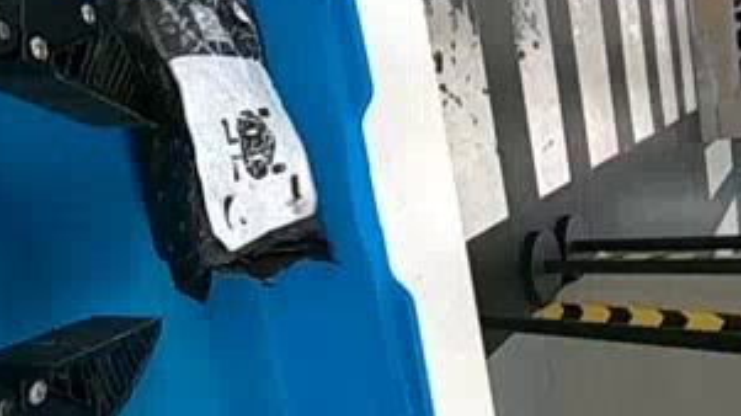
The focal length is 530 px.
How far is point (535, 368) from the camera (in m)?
2.252
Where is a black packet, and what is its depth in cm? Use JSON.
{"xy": [220, 153], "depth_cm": 20.0}
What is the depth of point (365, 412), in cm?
25.0
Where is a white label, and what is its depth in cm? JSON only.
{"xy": [252, 158], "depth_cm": 21.0}
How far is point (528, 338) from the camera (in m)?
2.224
